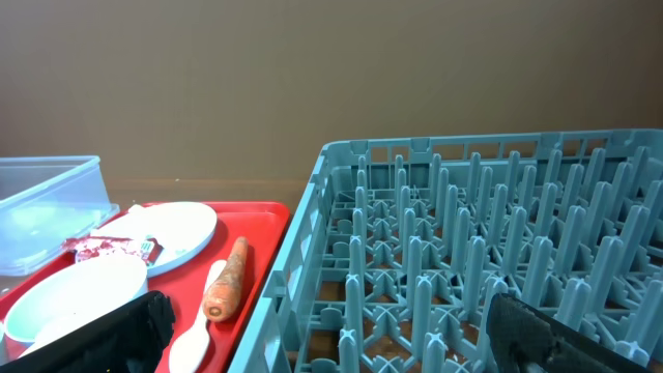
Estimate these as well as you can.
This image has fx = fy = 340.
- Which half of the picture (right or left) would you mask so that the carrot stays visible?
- Right
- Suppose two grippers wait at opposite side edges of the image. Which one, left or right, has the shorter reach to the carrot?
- Left
